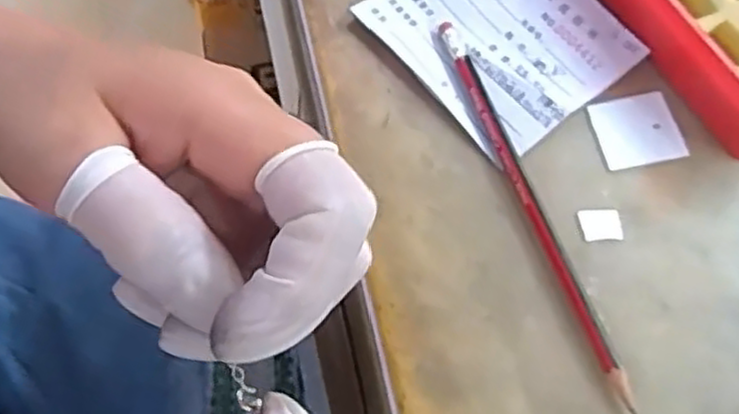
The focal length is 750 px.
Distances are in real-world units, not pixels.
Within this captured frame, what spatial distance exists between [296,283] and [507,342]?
5.86 inches

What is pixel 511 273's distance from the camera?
290 millimetres

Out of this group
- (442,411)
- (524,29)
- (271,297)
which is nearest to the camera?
(271,297)

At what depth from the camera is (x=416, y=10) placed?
13.05 inches

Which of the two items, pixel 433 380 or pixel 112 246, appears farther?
pixel 433 380

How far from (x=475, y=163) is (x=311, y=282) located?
168 mm

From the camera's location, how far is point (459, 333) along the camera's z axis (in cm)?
27.9

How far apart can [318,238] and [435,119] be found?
17.2 centimetres

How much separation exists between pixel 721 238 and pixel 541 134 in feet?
0.261

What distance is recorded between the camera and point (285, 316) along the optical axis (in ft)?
0.496

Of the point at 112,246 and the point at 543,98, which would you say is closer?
the point at 112,246

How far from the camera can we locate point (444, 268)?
11.35 inches

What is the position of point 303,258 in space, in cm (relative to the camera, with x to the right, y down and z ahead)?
(-1.3, 1.0, 15.1)

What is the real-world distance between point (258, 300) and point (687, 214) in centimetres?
21.6

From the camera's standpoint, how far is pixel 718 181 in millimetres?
317

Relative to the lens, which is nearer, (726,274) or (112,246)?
(112,246)

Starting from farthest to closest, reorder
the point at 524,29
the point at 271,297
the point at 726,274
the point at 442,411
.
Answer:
the point at 524,29
the point at 726,274
the point at 442,411
the point at 271,297

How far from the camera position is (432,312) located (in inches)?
11.05

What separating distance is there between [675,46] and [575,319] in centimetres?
12.2

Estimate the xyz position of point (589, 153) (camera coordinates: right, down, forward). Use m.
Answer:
(0.090, -0.022, 0.315)

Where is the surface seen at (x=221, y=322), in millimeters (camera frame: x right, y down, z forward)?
(-31, 24, 153)

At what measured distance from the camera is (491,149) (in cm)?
30.7

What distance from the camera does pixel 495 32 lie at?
1.080 feet
